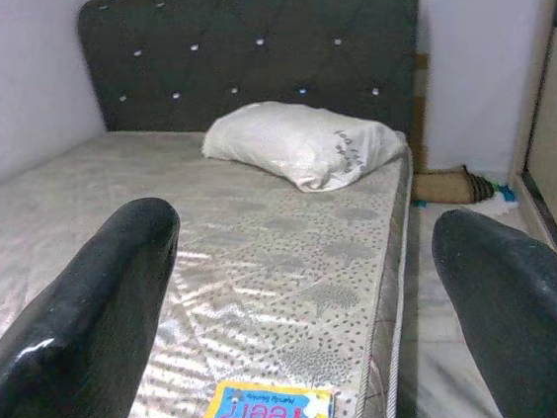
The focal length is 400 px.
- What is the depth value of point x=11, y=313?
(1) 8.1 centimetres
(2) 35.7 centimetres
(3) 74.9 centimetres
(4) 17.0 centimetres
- 3
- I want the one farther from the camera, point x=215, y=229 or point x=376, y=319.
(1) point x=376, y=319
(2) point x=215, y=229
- 2
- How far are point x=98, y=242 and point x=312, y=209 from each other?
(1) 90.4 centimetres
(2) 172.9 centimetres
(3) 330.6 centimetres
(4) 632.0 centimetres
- 1
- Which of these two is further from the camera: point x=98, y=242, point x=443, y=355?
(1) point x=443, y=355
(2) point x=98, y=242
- 1
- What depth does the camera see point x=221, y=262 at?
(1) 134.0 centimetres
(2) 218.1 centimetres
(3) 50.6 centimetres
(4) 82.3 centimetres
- 4
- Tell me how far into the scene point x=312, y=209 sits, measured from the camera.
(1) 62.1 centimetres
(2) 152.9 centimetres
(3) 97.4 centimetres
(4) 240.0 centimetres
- 3
